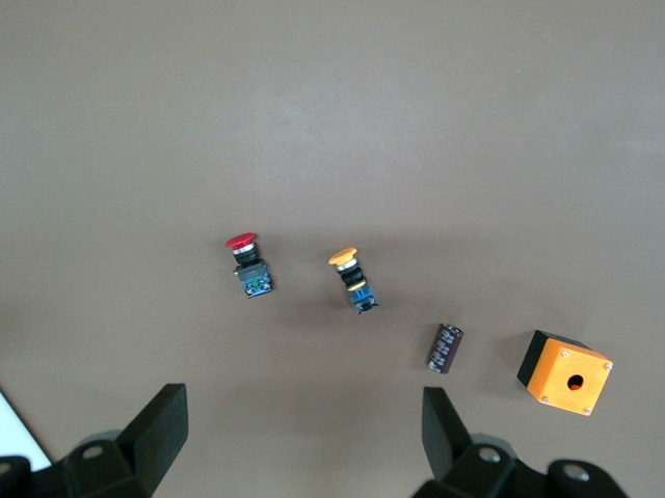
> What advance is still needed to bring the fingertips level with the red-capped button at pixel <241, 241>? Use a full sentence.
Measured along the approach axis, the fingertips are short of the red-capped button at pixel <241, 241> by 34.0 cm.
> how much do we translate the arm in the plane at right angles to the fingers to target the red-capped button at pixel <241, 241>
Use a full sentence.
The alignment correction needed for the red-capped button at pixel <241, 241> in the end effector's frame is 10.1 cm to the left and 3.2 cm up.
